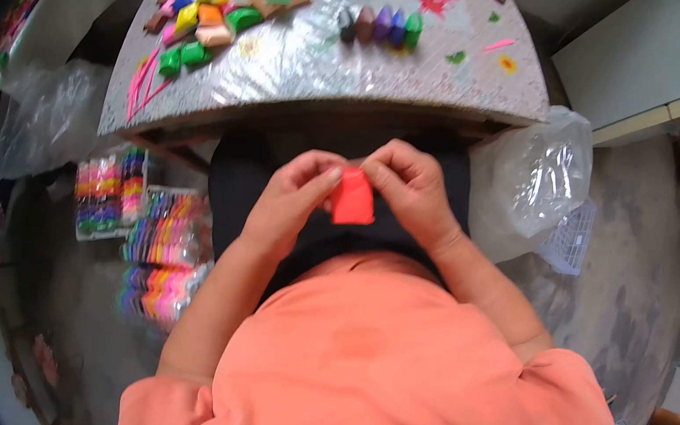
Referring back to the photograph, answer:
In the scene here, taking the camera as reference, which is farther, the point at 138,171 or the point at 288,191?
the point at 138,171

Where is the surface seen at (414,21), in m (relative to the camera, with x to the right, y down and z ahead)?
(0.113, -0.312, 0.348)

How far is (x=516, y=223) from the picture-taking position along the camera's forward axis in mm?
598

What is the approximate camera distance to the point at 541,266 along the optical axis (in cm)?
110.7

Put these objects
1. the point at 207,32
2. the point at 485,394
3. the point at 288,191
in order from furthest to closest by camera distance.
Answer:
1. the point at 207,32
2. the point at 288,191
3. the point at 485,394

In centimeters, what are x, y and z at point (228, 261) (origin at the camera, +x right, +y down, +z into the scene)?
(-11.3, 4.8, 25.7)

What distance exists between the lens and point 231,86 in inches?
14.97

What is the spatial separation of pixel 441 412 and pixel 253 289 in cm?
21.4

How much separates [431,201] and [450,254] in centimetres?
6.4

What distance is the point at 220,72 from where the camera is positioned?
14.98 inches

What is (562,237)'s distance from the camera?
44.20 inches

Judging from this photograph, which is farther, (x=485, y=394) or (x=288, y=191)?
(x=288, y=191)

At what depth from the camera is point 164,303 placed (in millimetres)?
531

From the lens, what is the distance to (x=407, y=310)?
0.738ft

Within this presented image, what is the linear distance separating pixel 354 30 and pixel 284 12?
138mm

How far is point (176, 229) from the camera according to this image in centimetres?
67.7

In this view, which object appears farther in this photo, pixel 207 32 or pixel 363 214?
pixel 207 32

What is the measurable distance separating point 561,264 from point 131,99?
5.888 ft

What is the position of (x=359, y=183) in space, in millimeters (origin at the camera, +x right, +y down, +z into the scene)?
(20, -30, 281)

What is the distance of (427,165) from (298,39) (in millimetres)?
319

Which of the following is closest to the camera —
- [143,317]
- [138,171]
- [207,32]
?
[207,32]

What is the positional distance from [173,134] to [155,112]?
0.20m

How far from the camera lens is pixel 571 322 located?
42.67 inches
